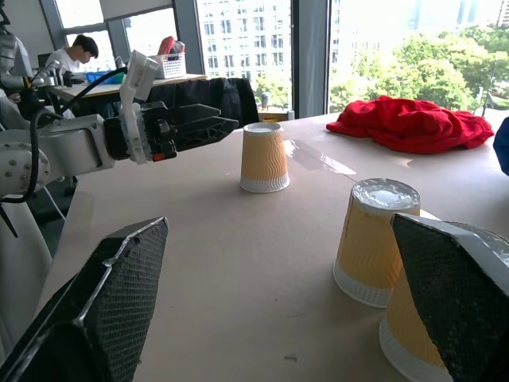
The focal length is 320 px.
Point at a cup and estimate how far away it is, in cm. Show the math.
Position in the image: (264, 173)
Edge pixels: (264, 122), (264, 192)
Size in the image = 192 - 122 = 70 px
Real size ~ 9.7 cm
Depth = focal length * real size / size in the image = 320 * 9.7 / 70 = 44.3 cm
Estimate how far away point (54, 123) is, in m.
0.35
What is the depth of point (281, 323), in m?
0.24
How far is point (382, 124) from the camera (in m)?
0.59
